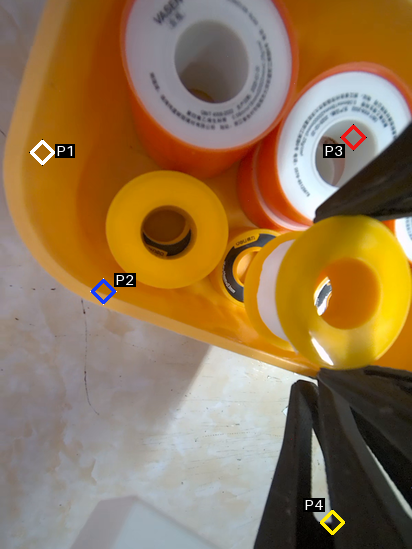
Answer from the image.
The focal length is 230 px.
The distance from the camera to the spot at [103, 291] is 4.2 inches.
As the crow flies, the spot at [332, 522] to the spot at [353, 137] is 6.6 inches.
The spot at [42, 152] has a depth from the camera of 4.1 inches.
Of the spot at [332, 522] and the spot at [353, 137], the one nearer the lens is the spot at [332, 522].
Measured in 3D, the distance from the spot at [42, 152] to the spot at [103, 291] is 2.5 inches.
